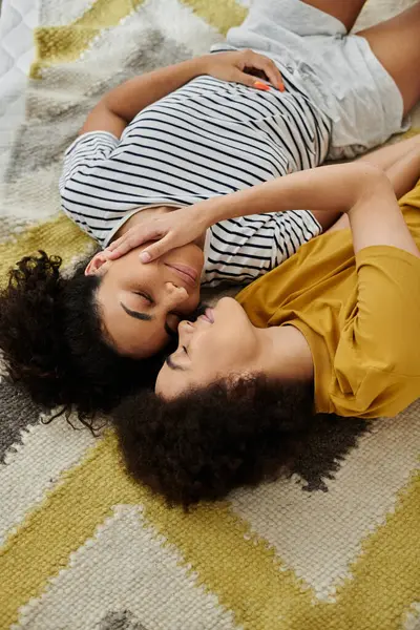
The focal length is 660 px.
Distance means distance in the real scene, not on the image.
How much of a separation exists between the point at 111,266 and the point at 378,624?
2.02ft

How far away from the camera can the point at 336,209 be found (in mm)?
1008

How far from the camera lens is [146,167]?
3.71 feet

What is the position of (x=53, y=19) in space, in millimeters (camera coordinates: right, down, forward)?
(-356, -670, 1507)

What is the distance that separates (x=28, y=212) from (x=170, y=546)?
27.0 inches

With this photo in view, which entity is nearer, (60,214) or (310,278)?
(310,278)

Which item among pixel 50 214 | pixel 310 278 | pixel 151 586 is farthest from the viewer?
pixel 50 214

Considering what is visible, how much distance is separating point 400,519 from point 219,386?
31 cm

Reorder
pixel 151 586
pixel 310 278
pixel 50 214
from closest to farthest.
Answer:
pixel 151 586
pixel 310 278
pixel 50 214

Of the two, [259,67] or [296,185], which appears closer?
[296,185]

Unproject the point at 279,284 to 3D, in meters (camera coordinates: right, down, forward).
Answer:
(0.11, -0.05, 1.07)

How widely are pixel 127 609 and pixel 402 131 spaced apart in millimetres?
1010

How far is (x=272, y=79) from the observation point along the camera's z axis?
125cm

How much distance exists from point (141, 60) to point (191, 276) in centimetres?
69

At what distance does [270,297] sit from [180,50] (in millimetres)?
715

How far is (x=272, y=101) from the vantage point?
1.23 m

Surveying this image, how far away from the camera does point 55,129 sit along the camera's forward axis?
1393mm

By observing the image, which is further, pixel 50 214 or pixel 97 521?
pixel 50 214

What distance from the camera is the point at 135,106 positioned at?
132 centimetres

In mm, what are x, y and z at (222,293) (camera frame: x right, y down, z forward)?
(21, -38, 1163)

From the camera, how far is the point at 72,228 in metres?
1.25

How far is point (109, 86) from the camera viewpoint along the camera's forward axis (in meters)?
1.45

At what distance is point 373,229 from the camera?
3.05 ft
